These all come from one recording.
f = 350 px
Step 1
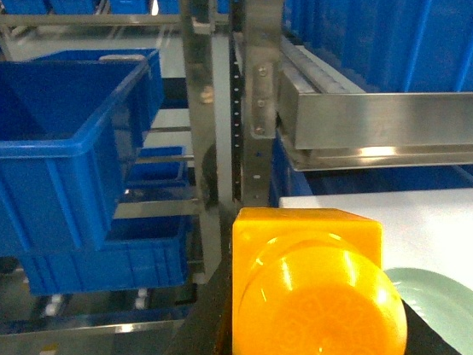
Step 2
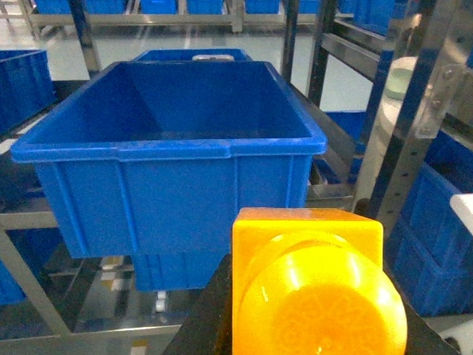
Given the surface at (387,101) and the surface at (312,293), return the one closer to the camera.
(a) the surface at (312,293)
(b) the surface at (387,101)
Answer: a
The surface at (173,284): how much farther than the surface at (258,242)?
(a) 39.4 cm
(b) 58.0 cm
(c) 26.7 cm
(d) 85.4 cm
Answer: d
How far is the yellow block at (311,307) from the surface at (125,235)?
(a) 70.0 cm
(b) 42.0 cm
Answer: b
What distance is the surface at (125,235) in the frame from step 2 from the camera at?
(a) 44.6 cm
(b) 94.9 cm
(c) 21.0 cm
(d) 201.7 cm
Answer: a
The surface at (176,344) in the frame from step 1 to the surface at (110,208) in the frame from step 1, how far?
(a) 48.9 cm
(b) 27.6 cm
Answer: a
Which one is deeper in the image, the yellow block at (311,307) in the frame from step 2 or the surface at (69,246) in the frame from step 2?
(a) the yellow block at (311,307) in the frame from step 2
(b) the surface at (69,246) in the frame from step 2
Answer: b
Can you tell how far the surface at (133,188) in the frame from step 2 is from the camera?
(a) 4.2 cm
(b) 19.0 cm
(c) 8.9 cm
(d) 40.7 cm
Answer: d
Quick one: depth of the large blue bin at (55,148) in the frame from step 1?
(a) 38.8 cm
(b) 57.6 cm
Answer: a
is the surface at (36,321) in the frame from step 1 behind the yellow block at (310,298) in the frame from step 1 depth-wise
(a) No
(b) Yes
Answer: b
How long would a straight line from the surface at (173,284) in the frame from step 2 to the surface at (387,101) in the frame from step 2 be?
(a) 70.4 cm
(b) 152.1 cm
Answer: a
